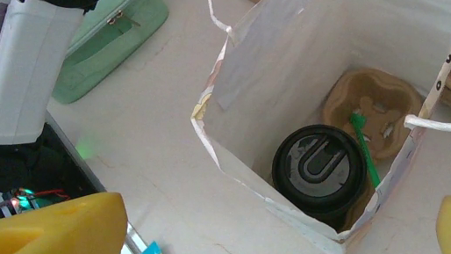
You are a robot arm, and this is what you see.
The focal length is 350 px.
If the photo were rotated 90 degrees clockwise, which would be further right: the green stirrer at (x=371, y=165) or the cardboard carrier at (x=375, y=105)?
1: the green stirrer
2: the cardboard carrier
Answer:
2
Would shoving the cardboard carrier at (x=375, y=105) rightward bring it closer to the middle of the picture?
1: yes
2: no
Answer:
2
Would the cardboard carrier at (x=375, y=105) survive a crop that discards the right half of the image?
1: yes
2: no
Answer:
2
